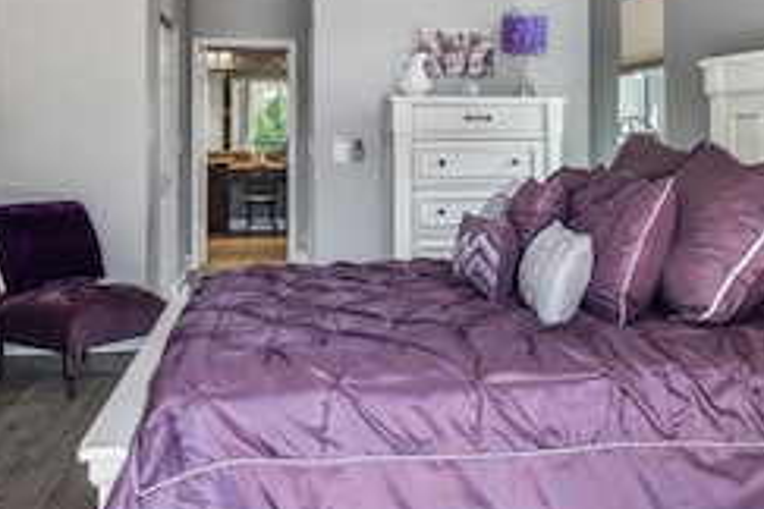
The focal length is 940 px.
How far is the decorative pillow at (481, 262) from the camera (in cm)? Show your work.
Edges: (485, 215), (485, 297)
Actual span ≈ 24.9 cm
Span in the image = 297 - 215 = 82 px
Depth = focal length * actual span / span in the image = 940 * 24.9 / 82 = 285.4 cm
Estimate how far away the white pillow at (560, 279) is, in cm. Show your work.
Edges: (555, 221), (555, 325)
Actual span ≈ 27.3 cm
Span in the image = 325 - 221 = 104 px
Depth = focal length * actual span / span in the image = 940 * 27.3 / 104 = 246.8 cm
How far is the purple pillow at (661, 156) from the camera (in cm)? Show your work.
Edges: (610, 165), (702, 144)
Actual span ≈ 33.4 cm
Span in the image = sqrt((702 - 610)^2 + (165 - 144)^2) = 94 px
Depth = focal length * actual span / span in the image = 940 * 33.4 / 94 = 334.0 cm
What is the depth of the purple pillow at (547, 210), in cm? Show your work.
Edges: (509, 224), (592, 174)
Actual span ≈ 31.6 cm
Span in the image = sqrt((592 - 509)^2 + (224 - 174)^2) = 97 px
Depth = focal length * actual span / span in the image = 940 * 31.6 / 97 = 306.2 cm
